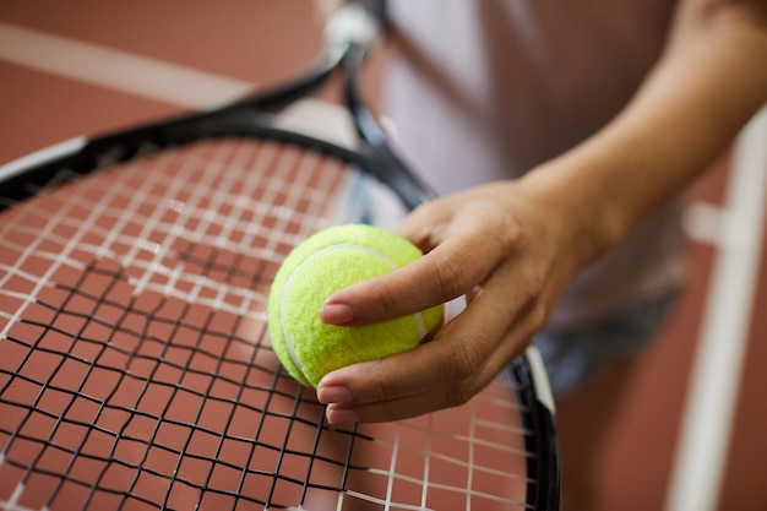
### Which one is closer up, the spot at x=458, y=336 or the spot at x=68, y=261?
The spot at x=458, y=336 is nearer.

### Which one is closer up, the tennis ball at x=325, y=280 or the spot at x=706, y=153?
The tennis ball at x=325, y=280 is nearer.

### How far apart are the spot at x=706, y=153 and the tennis ball at x=325, y=280 in real space, point to point?
They're about 190 millimetres apart.

